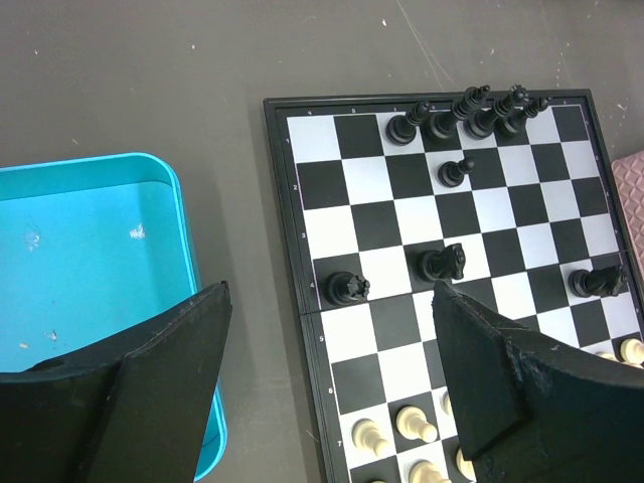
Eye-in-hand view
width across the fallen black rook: 2.3 cm.
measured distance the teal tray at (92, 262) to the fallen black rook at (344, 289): 16.7 cm.
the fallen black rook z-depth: 26.0 cm.
